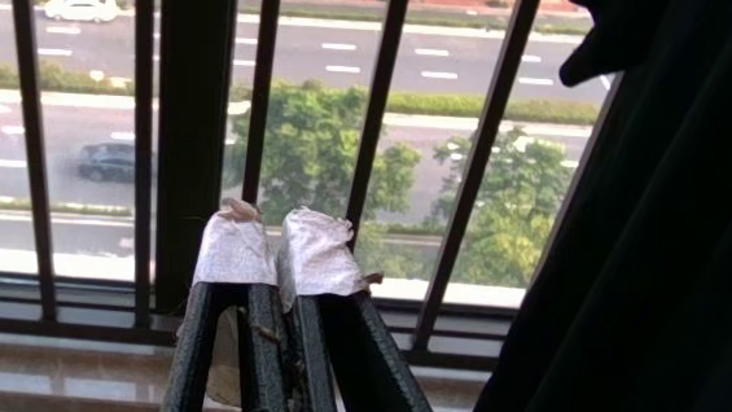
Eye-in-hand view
Prompt: How far away does point 228,21 sit from the point where this was shot? Tell me briefly.
Response: About 90.3 centimeters from the camera.

Prompt: How far away does point 331,170 sit from the point where this was shot? Tell me briefly.
Response: About 104.1 centimeters from the camera.

Prompt: How far away does point 450,125 sit from the point where this was shot? Tell me briefly.
Response: About 100.6 centimeters from the camera.

Prompt: How far away does point 118,108 sit from the point where this was shot? Tell me briefly.
Response: About 97.0 centimeters from the camera.

Prompt: How far away does point 137,200 sit from the point where this was shot? Tell me briefly.
Response: About 104.2 centimeters from the camera.

Prompt: How far away does point 708,274 sit from the point where this was shot? Tell me briefly.
Response: About 50.3 centimeters from the camera.

Prompt: How far back from the lens is point 447,55? Tell me briefly.
Response: 94.7 centimeters, roughly.

